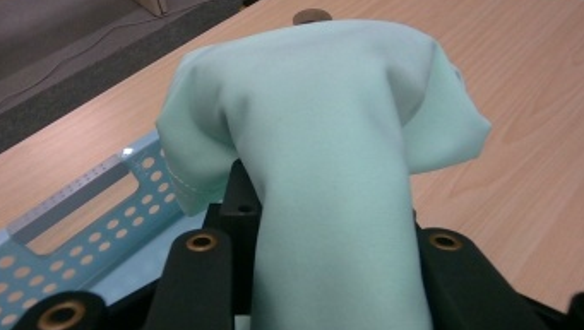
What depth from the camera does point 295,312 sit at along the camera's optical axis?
0.070 meters

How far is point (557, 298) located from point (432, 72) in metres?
0.255

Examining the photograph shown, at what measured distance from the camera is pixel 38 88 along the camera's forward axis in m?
1.409

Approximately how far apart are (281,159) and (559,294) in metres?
0.286

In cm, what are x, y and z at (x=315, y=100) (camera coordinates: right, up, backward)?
(0.5, 1.4, -8.0)

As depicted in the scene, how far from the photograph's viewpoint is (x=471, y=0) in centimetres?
47.5

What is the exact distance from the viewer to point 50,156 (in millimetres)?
349

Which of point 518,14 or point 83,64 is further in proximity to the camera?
point 83,64

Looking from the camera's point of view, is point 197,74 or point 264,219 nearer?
point 264,219

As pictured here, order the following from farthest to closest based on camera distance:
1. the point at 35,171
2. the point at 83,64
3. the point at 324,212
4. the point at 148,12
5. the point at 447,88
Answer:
1. the point at 148,12
2. the point at 83,64
3. the point at 35,171
4. the point at 447,88
5. the point at 324,212

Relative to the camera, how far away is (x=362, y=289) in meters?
0.065

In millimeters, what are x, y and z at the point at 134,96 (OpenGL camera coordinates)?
(-172, 75, -393)

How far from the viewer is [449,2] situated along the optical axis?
0.475 metres

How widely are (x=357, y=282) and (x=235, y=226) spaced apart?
2.8cm

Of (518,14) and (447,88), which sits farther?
(518,14)

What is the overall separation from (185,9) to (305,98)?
1.816 meters

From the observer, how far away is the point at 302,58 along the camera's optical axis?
86 mm

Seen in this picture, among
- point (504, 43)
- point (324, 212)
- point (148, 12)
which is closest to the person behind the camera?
point (324, 212)

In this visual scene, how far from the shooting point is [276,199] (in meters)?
0.075

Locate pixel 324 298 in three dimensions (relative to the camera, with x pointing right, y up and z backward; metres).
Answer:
(0.006, -0.024, -0.068)

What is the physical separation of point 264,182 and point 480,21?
47.3 centimetres

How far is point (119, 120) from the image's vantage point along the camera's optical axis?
0.374 metres

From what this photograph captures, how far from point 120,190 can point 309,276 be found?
0.303 meters
